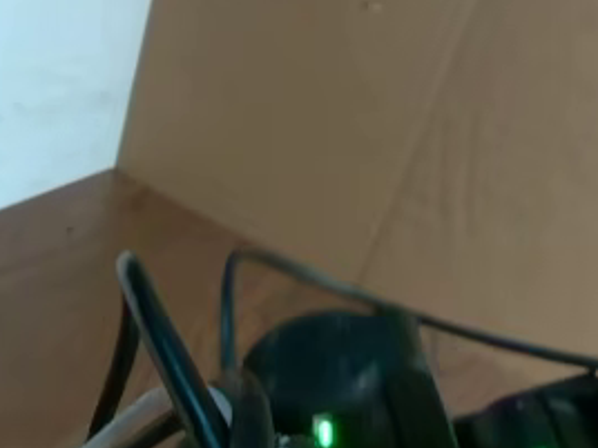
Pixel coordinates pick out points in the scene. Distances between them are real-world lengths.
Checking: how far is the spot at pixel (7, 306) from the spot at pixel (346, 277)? Roughly 464 millimetres.
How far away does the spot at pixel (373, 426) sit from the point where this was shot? Its depth is about 241 millimetres.
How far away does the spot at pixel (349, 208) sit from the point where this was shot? Estimated at 981 millimetres.
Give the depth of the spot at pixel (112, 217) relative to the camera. Roughly 968 millimetres from the viewpoint.
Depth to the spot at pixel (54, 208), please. 939 millimetres, roughly.
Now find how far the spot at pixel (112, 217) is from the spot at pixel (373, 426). Roughly 782 millimetres.
